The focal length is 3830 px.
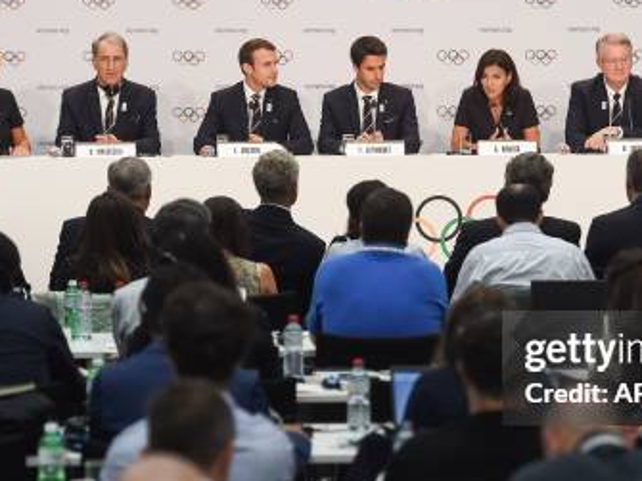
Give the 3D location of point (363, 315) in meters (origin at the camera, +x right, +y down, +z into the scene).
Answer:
(0.17, 0.30, 15.37)

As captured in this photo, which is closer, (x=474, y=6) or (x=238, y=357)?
(x=238, y=357)

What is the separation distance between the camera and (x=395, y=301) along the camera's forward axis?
15.3m

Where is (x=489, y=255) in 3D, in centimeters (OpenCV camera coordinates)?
(71, 6, 1621)

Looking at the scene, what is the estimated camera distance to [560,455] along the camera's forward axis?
7851 millimetres

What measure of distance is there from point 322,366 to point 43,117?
12.2m

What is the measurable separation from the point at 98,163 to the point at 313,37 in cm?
533

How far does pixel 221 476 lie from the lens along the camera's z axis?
308 inches

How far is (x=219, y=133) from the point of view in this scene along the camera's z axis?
80.1 ft

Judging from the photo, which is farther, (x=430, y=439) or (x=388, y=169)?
(x=388, y=169)

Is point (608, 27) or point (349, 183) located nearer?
point (349, 183)

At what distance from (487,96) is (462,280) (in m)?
7.92

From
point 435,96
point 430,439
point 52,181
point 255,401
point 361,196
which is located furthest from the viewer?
point 435,96

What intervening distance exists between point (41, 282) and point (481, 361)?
532 inches

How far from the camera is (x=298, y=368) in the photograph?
607 inches

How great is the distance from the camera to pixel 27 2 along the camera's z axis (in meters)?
27.0

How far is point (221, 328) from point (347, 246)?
7.70 m

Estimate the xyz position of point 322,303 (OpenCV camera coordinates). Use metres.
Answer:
(0.01, 0.26, 15.69)

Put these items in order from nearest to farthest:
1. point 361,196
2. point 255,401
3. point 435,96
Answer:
1. point 255,401
2. point 361,196
3. point 435,96

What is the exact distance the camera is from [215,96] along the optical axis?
24518mm

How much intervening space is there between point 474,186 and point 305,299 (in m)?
3.99

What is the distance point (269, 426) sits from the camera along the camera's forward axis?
31.3 feet

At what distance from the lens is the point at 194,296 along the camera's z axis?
9.42 meters
